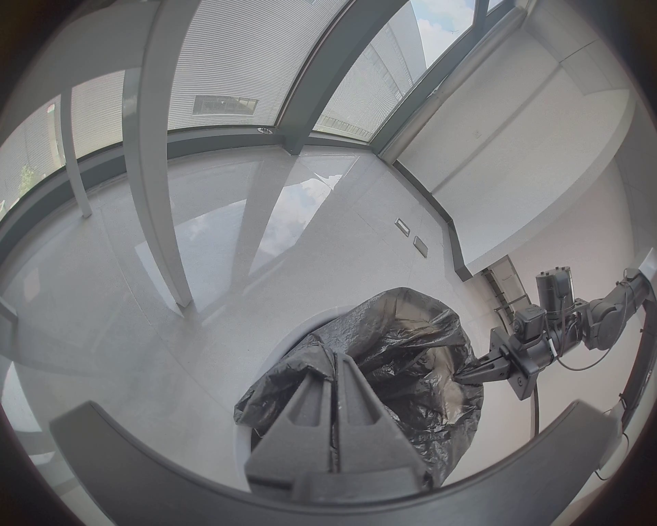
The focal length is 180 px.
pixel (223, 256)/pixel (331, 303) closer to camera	Pixel (223, 256)
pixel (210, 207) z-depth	40.3 cm
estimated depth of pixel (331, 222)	64.7 cm
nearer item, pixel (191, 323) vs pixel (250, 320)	Pixel (191, 323)
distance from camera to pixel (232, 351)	28.1 cm
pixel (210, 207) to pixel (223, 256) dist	15.9 cm
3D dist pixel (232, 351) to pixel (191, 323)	9.1 cm
